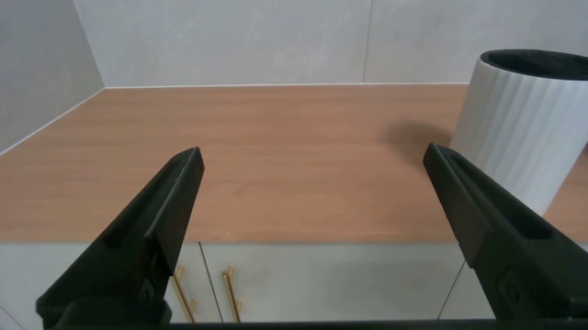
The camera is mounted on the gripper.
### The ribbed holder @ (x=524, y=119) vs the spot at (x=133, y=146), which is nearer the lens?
The ribbed holder @ (x=524, y=119).

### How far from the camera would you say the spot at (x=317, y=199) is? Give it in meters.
0.46 m.

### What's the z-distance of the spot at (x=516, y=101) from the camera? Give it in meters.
0.34 m.

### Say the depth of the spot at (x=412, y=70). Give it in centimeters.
87 cm.

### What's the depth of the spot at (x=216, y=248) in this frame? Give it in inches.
17 in.

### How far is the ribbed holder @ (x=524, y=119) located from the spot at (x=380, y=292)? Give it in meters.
0.33 m.

